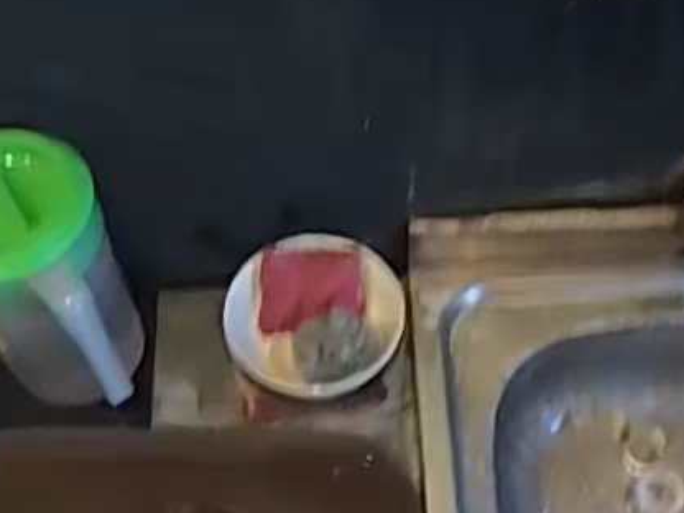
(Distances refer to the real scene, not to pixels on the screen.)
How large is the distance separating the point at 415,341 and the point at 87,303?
30.2cm

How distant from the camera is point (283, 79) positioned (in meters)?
0.69

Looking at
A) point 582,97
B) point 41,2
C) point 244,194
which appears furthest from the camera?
point 244,194

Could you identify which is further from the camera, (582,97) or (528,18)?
(582,97)

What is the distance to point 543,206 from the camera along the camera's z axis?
82.9cm

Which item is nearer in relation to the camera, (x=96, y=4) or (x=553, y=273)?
(x=96, y=4)

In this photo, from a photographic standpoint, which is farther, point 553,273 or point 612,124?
point 553,273

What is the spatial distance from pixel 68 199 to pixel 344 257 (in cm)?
26.4

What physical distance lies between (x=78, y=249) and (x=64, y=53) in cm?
13.2

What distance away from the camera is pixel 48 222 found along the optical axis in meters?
0.66

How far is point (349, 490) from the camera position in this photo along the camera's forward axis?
79.3 cm

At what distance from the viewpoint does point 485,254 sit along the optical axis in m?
0.86

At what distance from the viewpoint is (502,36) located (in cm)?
67.6

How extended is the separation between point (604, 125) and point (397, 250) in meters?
0.21

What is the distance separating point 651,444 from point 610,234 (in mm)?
194

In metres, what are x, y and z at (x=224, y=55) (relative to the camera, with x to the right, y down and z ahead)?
(-0.079, -0.134, 0.670)

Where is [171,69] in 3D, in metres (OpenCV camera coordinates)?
(-0.118, -0.128, 0.689)

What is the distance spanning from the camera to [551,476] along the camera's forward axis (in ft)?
2.94

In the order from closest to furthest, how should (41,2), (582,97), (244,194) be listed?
(41,2)
(582,97)
(244,194)

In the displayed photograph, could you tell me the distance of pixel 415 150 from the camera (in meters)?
0.78

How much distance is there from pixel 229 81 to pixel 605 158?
1.016 feet

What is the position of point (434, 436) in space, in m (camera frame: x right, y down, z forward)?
(0.077, 0.150, 0.797)

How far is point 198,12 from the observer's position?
638 mm
